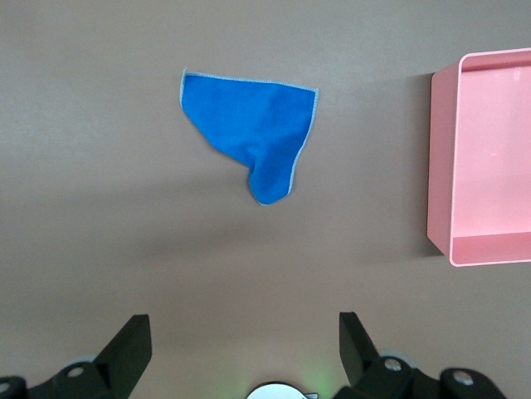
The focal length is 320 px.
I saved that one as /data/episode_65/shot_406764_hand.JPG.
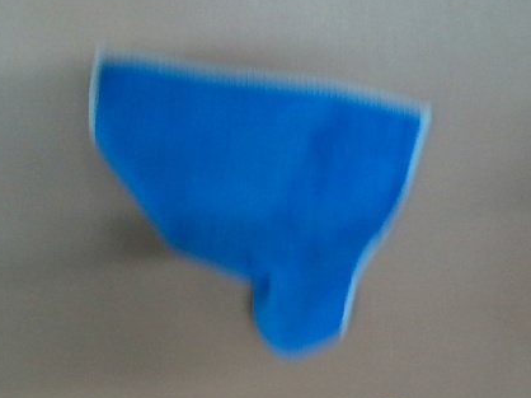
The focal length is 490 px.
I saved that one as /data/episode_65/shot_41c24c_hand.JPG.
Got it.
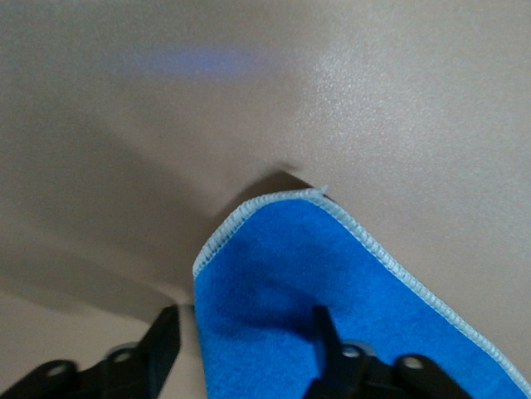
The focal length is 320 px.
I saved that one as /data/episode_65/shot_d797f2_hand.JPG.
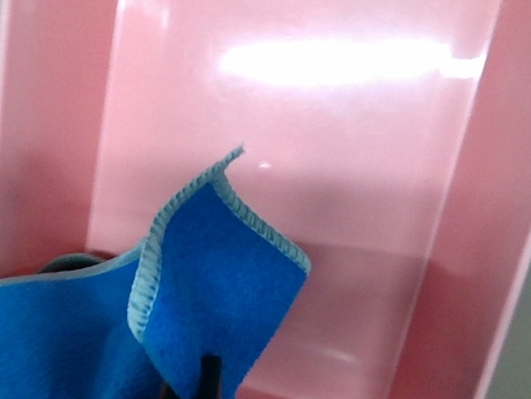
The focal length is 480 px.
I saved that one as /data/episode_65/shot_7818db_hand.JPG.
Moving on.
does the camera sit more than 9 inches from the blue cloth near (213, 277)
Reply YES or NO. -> NO
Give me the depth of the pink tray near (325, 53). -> 11.3 inches
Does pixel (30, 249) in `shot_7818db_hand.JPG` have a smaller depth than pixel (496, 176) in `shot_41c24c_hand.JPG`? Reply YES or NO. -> YES
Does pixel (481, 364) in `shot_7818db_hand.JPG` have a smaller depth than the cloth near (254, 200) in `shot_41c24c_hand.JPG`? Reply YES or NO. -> YES
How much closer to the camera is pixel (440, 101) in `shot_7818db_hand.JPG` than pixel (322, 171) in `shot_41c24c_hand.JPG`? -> 2.9 inches
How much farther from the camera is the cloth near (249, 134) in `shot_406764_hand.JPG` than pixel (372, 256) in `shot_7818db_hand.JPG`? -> 10.5 inches
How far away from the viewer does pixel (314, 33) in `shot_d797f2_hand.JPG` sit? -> 4.3 inches
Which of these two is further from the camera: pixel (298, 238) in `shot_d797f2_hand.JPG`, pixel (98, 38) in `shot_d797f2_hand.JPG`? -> Pixel (298, 238) in `shot_d797f2_hand.JPG`
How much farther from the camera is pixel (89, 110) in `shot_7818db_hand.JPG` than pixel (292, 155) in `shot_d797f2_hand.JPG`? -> 6.4 inches
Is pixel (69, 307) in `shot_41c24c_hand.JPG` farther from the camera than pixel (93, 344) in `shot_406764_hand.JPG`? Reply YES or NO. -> NO
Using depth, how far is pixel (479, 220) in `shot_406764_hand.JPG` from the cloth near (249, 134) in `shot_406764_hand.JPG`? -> 17.9 inches
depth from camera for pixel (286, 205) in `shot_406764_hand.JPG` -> 23.7 inches
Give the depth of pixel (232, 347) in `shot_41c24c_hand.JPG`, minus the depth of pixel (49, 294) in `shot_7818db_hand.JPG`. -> 9.0 inches
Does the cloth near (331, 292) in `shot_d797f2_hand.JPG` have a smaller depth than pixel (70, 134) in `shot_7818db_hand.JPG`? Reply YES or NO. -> YES
